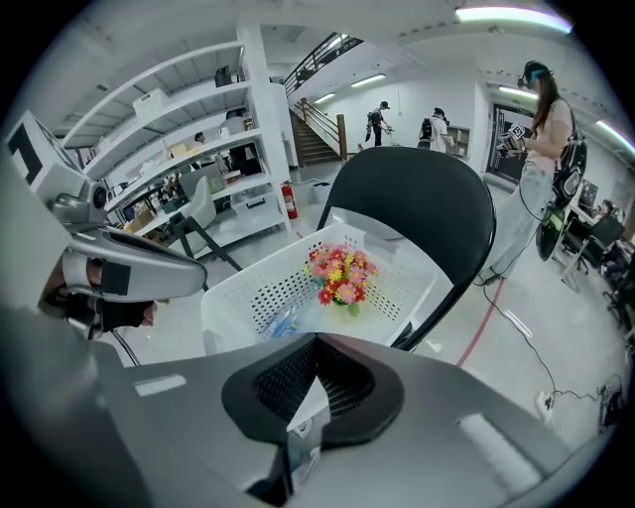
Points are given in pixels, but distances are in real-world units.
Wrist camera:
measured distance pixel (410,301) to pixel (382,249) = 12 centimeters
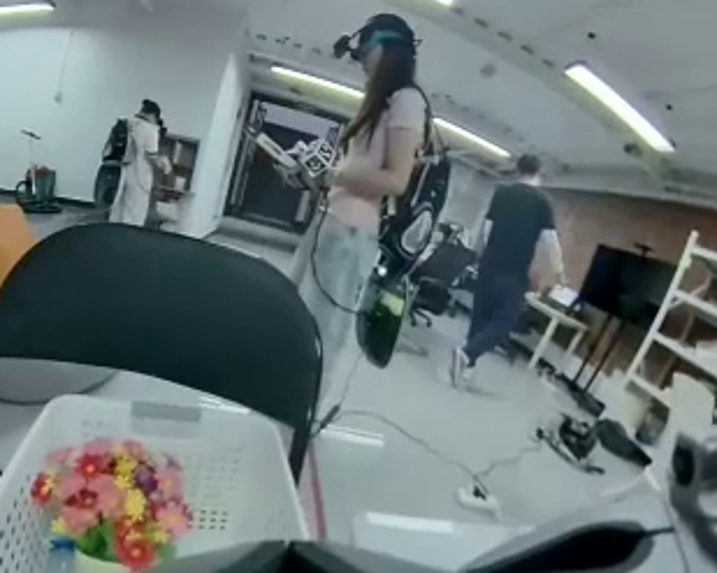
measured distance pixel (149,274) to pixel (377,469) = 124 centimeters
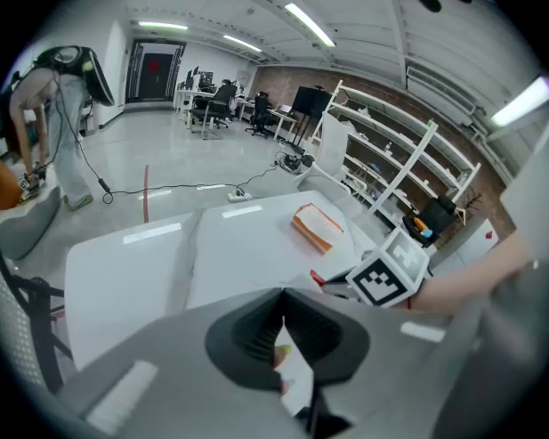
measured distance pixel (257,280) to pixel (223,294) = 8 centimeters
